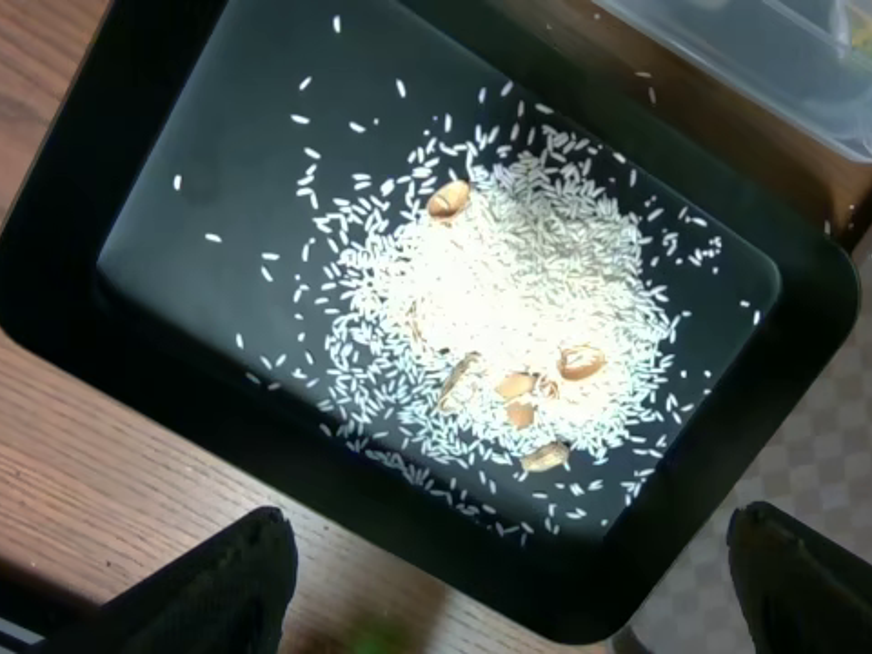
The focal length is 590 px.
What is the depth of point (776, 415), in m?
0.22
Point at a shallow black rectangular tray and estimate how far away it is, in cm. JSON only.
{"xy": [109, 318], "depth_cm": 24.3}
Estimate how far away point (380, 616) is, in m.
0.28
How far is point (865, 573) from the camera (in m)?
0.07
